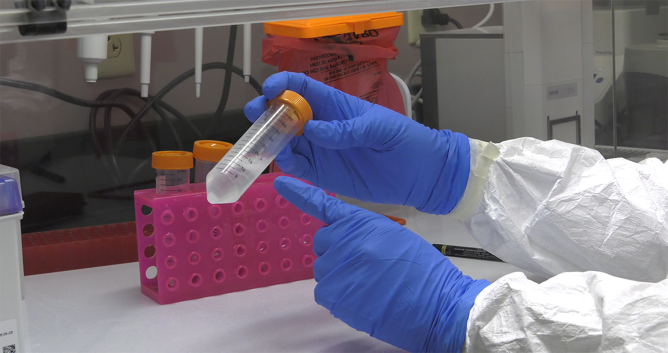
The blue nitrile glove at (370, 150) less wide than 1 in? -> No.
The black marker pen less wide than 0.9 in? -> Yes.
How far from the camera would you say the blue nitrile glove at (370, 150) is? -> 33.6 in.
